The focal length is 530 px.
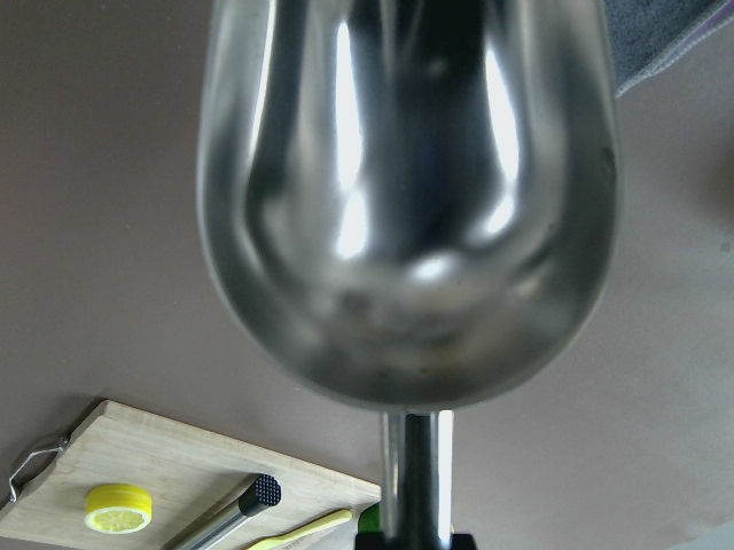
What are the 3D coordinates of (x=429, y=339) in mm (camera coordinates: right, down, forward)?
(15, 16, 130)

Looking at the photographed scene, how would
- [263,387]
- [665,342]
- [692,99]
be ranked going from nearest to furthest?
1. [692,99]
2. [263,387]
3. [665,342]

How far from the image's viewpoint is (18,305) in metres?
0.36

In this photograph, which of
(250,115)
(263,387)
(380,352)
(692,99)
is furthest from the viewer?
(263,387)

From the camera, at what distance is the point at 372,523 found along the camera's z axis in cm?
60.4

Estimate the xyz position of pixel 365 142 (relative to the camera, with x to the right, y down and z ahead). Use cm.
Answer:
(-0.1, -3.5, 14.1)

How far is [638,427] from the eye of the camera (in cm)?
62.0

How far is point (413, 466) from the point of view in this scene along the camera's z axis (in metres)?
0.12

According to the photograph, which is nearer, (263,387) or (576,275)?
(576,275)

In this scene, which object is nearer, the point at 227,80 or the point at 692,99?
the point at 227,80

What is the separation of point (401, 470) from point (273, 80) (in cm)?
11.0

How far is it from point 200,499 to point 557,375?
381 mm

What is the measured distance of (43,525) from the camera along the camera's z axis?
0.53 metres

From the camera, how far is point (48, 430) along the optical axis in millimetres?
457

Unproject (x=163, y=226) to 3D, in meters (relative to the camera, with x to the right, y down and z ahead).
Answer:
(-0.131, -0.030, 0.340)

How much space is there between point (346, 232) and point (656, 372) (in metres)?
0.52

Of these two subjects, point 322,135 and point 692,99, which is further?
point 692,99

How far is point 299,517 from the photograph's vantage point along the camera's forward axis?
602 millimetres

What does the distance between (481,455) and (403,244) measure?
530 mm

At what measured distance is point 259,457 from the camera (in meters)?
0.51

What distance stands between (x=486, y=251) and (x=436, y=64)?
0.05 meters

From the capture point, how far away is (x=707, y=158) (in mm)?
371

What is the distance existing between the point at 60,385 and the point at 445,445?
0.40 m
